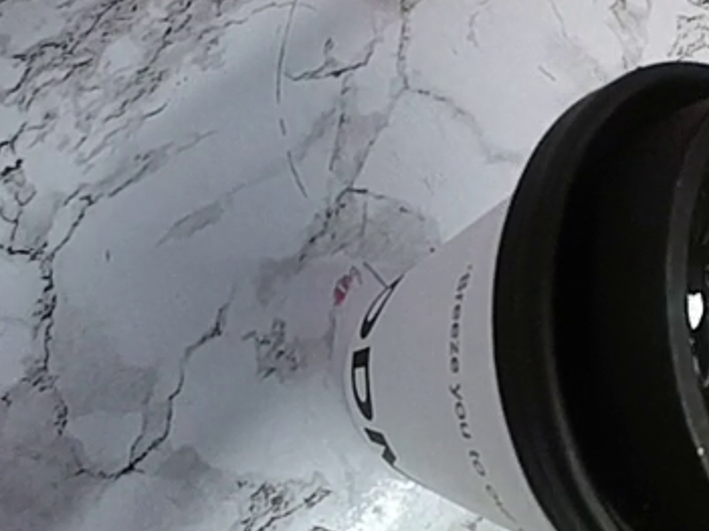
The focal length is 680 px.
Q1. Distance of pixel x=578, y=190 from the lens?
A1. 8.5 cm

Q2. Give me the depth of pixel x=263, y=180.
A2. 19.5 cm

Q3. i need the depth for pixel x=269, y=326
A3. 18.8 cm

Q4. What's the camera's distance to pixel x=536, y=126?
A4. 23.0 cm

Q5. Give an estimate of the distance between pixel x=578, y=190 and pixel x=536, y=126.
A5. 15.3 cm

Q6. If I'm looking through this camera, how far away is pixel x=257, y=101?
A6. 19.8 cm

Q7. From the camera, how far is pixel x=289, y=229?
A7. 19.4 cm

